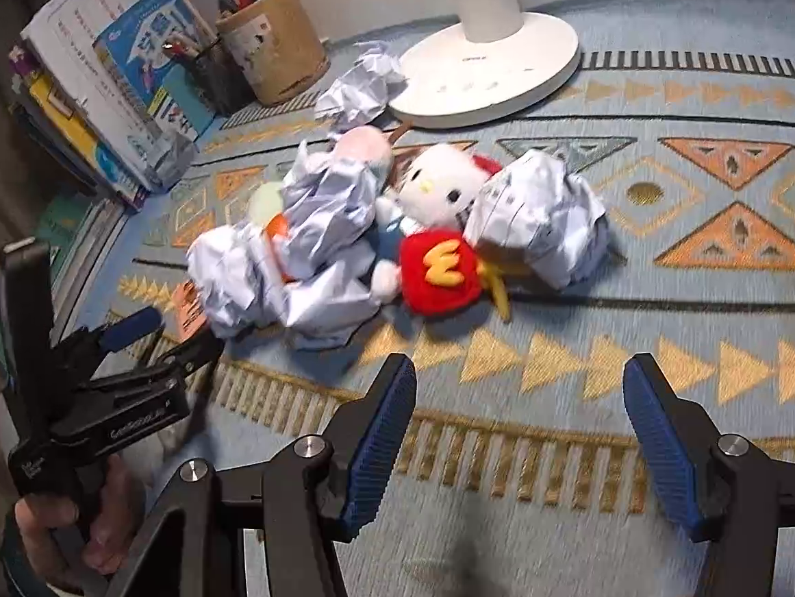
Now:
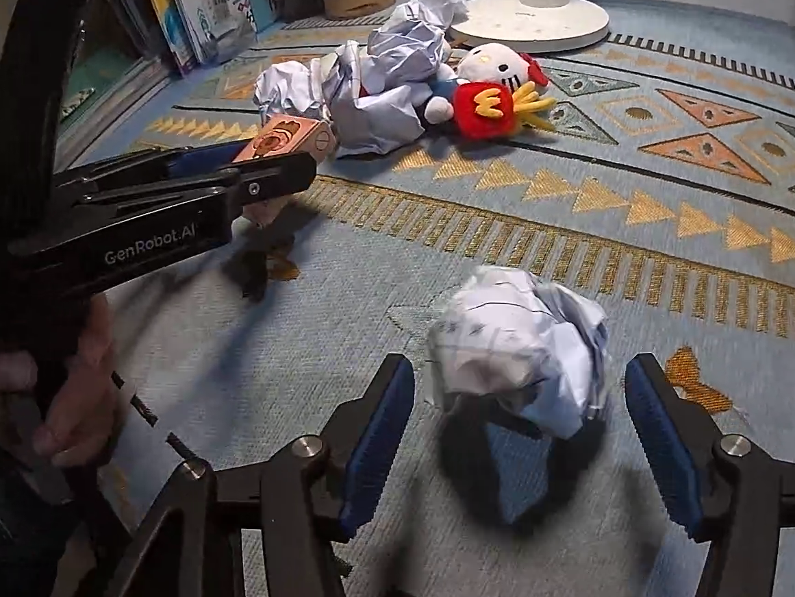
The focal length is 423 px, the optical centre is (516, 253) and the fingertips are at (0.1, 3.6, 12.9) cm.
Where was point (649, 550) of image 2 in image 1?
out of view
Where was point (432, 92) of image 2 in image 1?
[375, 254]
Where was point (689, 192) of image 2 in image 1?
[728, 324]
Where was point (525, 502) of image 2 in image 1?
out of view
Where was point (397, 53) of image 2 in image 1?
[312, 229]
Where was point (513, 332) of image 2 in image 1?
out of view
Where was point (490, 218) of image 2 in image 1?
[486, 430]
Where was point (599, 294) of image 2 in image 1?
[629, 516]
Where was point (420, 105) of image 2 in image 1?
[366, 275]
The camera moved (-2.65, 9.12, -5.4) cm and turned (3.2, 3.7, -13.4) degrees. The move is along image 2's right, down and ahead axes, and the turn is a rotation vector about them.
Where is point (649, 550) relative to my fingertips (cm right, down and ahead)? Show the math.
Same point in image 1: out of view, so can't triangulate
Depth ≈ 11.0 cm
Right of the camera ≈ 4.4 cm
Down from the camera ≈ 9.8 cm
Offset = (right, down, depth) − fingertips = (4.4, 9.8, 11.0) − (0.1, 3.6, 12.9) = (4.3, 6.2, -1.9) cm
Between the fingers? no
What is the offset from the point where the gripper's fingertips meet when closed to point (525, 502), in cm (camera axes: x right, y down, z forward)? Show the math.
Same point in image 1: out of view, so can't triangulate
Depth ≈ 12.4 cm
Right of the camera ≈ 0.3 cm
Down from the camera ≈ 8.3 cm
Offset = (right, down, depth) − fingertips = (0.3, 8.3, 12.4) − (0.1, 3.6, 12.9) = (0.2, 4.7, -0.5) cm
Between the fingers? no
